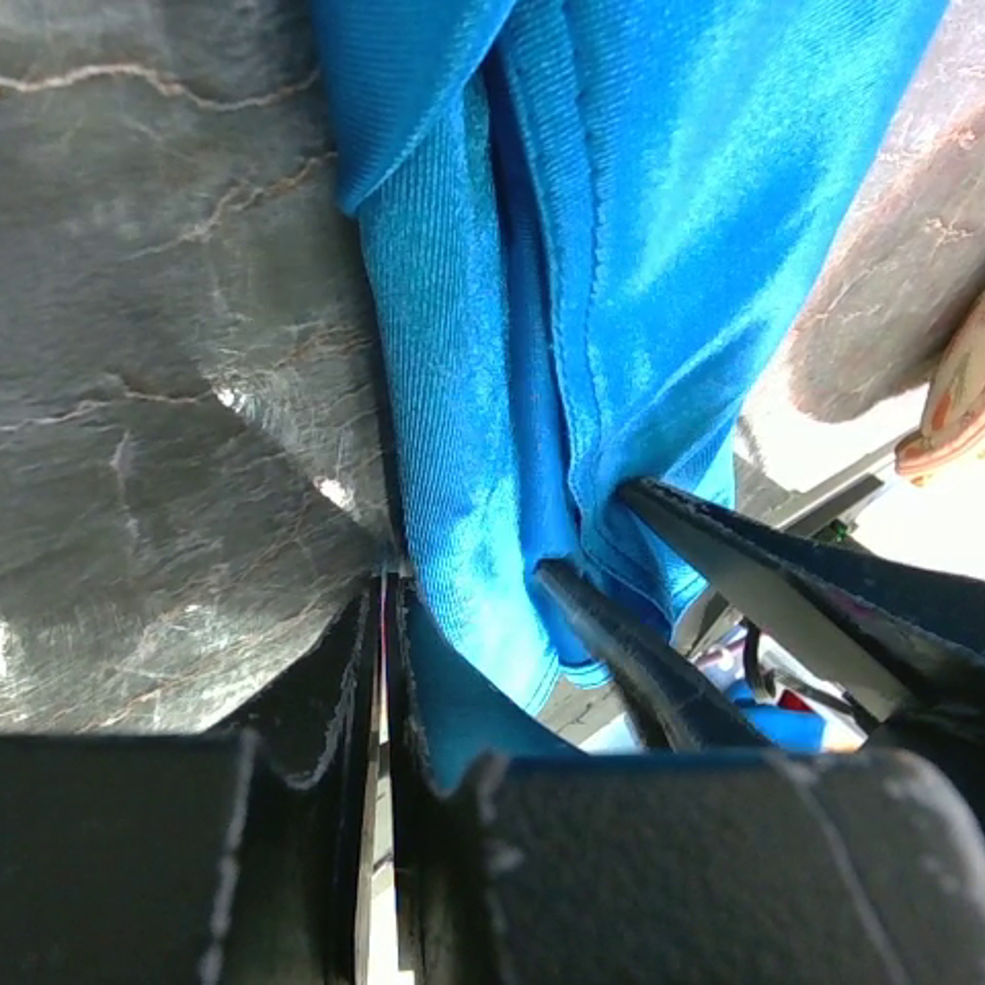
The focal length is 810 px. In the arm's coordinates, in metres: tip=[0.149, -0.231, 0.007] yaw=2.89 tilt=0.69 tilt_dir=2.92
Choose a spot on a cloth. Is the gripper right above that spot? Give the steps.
Cloth: at (598, 193)
Where the gripper would land: (371, 586)
Error right in the image ~ 0.032 m
Error up in the image ~ 0.071 m
Image right, in the arm's axes = (cos(yaw), sin(yaw)) = (cos(2.89), sin(2.89)) = (-0.969, 0.249)
Image up, in the arm's axes = (-sin(yaw), cos(yaw)) = (-0.249, -0.969)
Move = error right * image right + error up * image up = 0.032 * (-0.969, 0.249) + 0.071 * (-0.249, -0.969) = (-0.049, -0.061) m
Target = tip + move = (0.149, -0.231) + (-0.049, -0.061) = (0.100, -0.292) m
Distance to move = sqrt((-0.049)**2 + (-0.061)**2) = 0.078 m
Lined up (within 0.02 m)? 0.078 >= 0.02, so no
